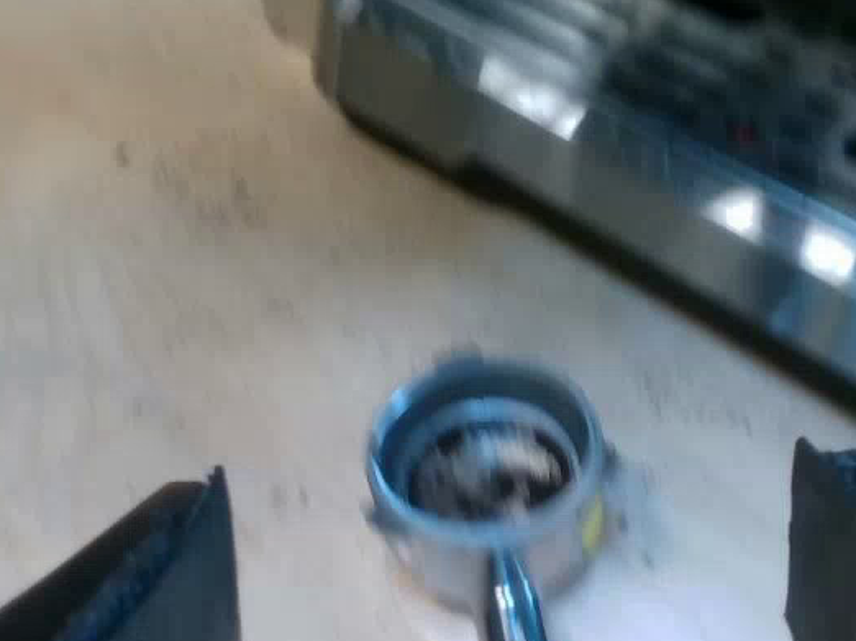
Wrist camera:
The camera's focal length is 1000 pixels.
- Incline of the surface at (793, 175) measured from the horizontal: 1 deg
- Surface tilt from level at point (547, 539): 89 deg
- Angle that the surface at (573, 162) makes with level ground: 83 deg
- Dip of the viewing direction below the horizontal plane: 49 deg
